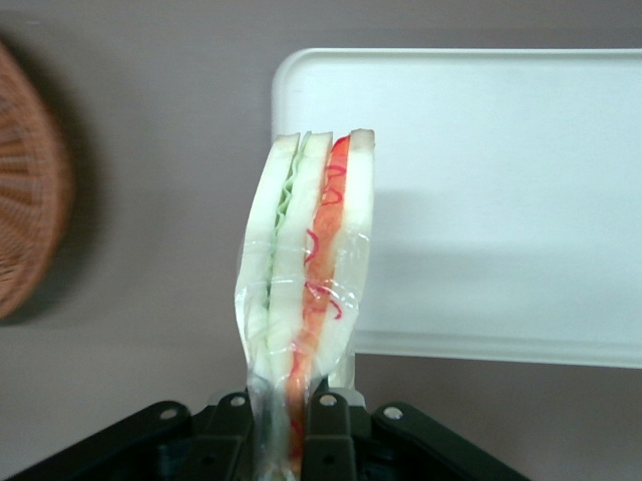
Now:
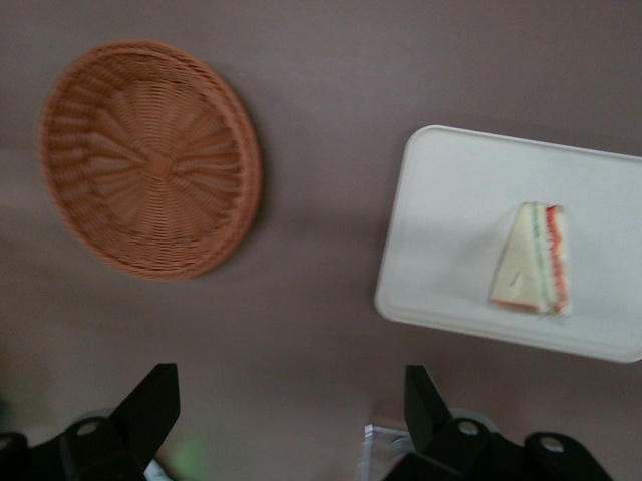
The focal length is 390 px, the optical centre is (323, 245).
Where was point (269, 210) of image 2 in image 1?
[104, 211]
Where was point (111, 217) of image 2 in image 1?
out of view
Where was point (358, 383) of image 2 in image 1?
hidden
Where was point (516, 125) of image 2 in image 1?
[428, 31]
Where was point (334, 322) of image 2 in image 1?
[226, 362]
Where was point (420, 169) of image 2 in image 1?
[303, 118]
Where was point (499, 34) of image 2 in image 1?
out of view
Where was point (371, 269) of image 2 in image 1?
hidden
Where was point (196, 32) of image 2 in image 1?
out of view
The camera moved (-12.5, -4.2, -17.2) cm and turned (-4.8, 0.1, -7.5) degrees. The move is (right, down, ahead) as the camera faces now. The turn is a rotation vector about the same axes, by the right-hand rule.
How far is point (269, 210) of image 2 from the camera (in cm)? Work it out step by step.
Match in image 1: (104, 211)
Lens distortion: small
Without the rotation = (104, 211) rotated by (4.8, -0.1, 7.5) degrees = (109, 149)
Disparity in x = 109 − 269 = -160 px
Pixels from centre = 109 − 323 = -214 px
Depth = (focal length × move right − pixels from centre × move ahead) / disparity = (390 × (-12.5) − (-214) × (-17.2)) / (-160) = (-4875 − 3680.8) / (-160) = -8555.8 / (-160) = 53.5 cm
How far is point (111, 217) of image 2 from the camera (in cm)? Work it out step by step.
Match in image 1: out of view, so can't triangulate
Depth by eye ≈ 54.5 cm
